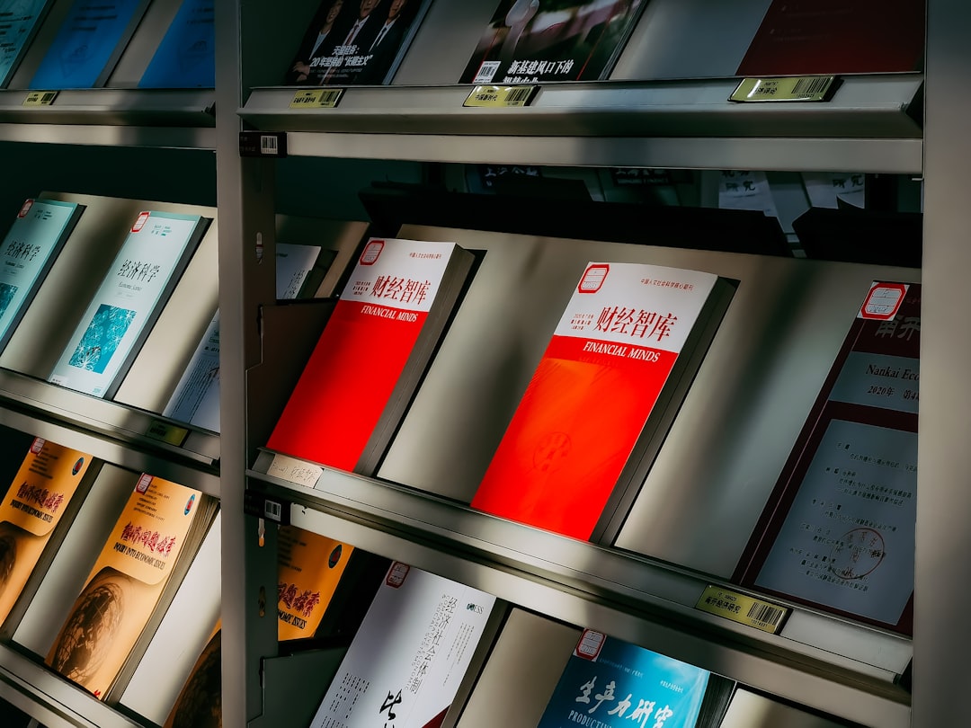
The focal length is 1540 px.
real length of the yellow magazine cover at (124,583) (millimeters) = 259
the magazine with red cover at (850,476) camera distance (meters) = 1.139
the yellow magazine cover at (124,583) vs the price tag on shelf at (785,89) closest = price tag on shelf
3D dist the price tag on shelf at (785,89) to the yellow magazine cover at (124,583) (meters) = 1.083
